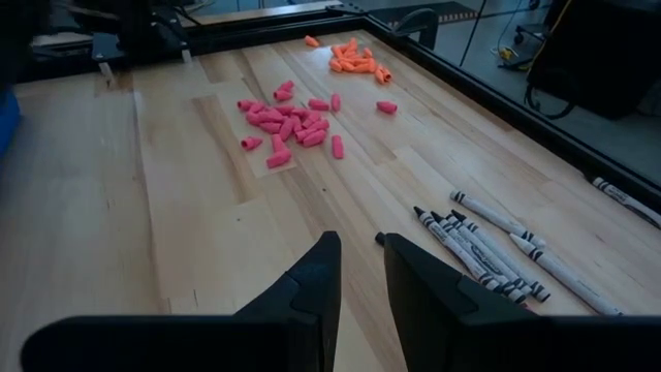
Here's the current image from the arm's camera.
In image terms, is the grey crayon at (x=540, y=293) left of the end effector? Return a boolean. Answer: false
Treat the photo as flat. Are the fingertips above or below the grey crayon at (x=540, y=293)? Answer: Above.
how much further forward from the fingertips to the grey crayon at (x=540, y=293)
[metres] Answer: About 0.090 meters.
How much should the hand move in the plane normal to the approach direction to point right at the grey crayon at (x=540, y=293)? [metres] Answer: Right 0.128 meters and down 0.090 meters.
